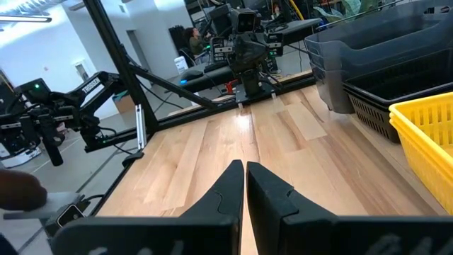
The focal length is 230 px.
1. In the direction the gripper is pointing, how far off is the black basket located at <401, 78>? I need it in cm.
Roughly 30.2 centimeters.
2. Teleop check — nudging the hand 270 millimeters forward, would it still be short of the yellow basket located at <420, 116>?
Nope.
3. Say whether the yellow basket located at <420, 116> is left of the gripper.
Nope.
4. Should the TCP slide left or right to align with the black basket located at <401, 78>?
Right.
